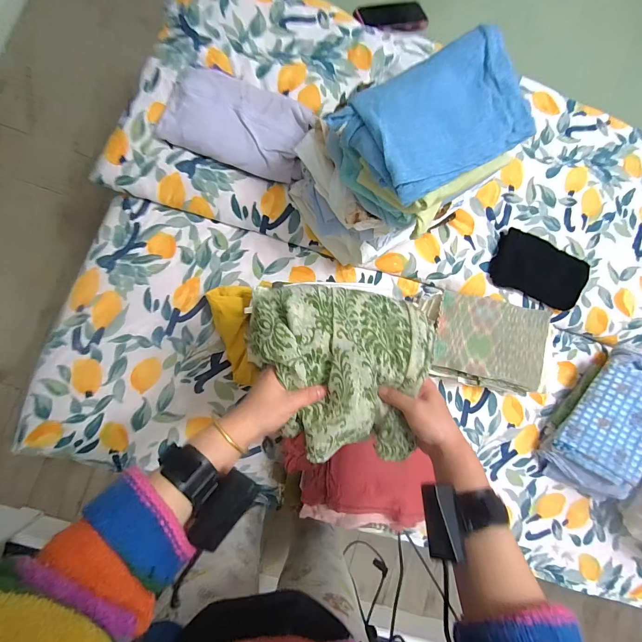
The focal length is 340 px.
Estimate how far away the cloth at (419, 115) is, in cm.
43.9
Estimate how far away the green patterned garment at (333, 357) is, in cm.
41.4
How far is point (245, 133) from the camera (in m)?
0.63
